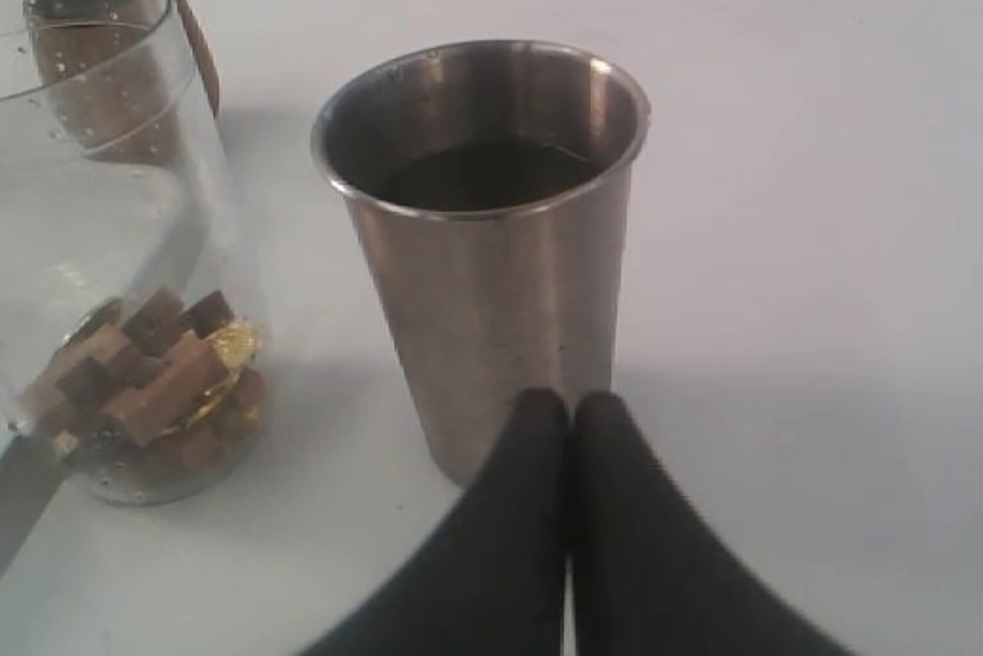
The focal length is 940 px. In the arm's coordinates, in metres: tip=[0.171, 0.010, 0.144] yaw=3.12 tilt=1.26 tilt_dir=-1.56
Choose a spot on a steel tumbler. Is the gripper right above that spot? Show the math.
Steel tumbler: pixel (486, 237)
Going straight down, the gripper lands: below the picture
Gap right in the picture ≈ -0.020 m
Gap up in the picture ≈ 0.097 m
Picture right, in the arm's axes = (cos(yaw), sin(yaw)) = (cos(3.12), sin(3.12)) = (-1.000, 0.022)
Picture up, in the arm's axes = (-sin(yaw), cos(yaw)) = (-0.022, -1.000)
Move = gap right × picture right + gap up × picture up = -0.020 × (-1.000, 0.022) + 0.097 × (-0.022, -1.000) = (0.018, -0.097) m
New position = tip + move = (0.171, 0.010) + (0.018, -0.097) = (0.189, -0.087) m
Length of the move = √(0.018² + (-0.097)²) = 0.099 m
Lined up (within 0.02 m)? 0.099 ≥ 0.02, so no
